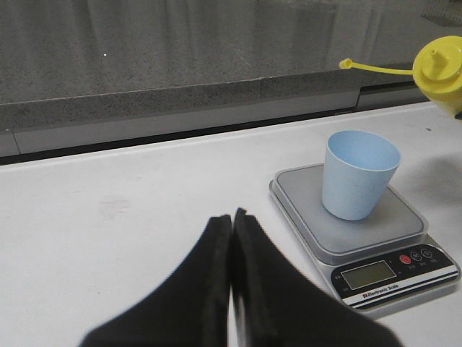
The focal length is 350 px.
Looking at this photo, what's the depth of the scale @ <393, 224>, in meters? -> roughly 0.407 meters
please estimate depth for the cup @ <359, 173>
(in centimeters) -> roughly 35.4 centimeters
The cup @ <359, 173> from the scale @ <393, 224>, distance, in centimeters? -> roughly 9.8 centimeters
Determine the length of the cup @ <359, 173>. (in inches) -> roughly 4.0 inches
